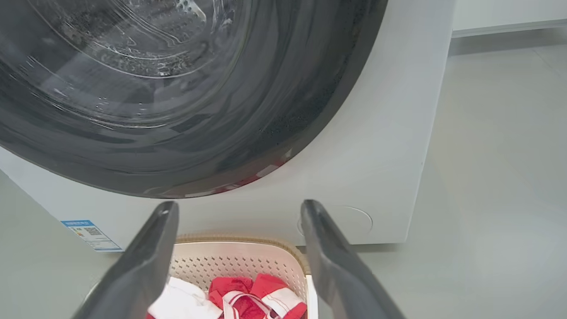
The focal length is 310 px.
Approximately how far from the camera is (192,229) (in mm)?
500

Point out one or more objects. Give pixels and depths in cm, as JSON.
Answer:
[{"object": "basket", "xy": [226, 263], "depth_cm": 45.8}]

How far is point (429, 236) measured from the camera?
0.552 metres

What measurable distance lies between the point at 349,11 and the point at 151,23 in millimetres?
204

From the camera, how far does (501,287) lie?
467mm

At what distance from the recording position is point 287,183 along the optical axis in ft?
1.414

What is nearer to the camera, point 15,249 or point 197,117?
point 197,117

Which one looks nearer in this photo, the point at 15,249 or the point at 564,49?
the point at 15,249

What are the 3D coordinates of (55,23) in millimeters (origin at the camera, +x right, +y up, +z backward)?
(-253, 152, -336)

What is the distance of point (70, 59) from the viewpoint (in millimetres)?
355

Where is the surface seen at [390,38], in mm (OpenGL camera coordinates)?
(96, 109, -311)

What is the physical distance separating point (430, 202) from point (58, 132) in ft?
2.035

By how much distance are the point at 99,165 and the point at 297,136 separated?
0.259 meters

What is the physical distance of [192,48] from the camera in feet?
1.121

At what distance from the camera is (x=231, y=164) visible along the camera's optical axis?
36.9cm

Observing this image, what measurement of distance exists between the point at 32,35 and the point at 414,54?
40.8 cm

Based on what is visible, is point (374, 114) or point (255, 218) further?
point (255, 218)

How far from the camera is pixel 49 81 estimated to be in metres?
0.355
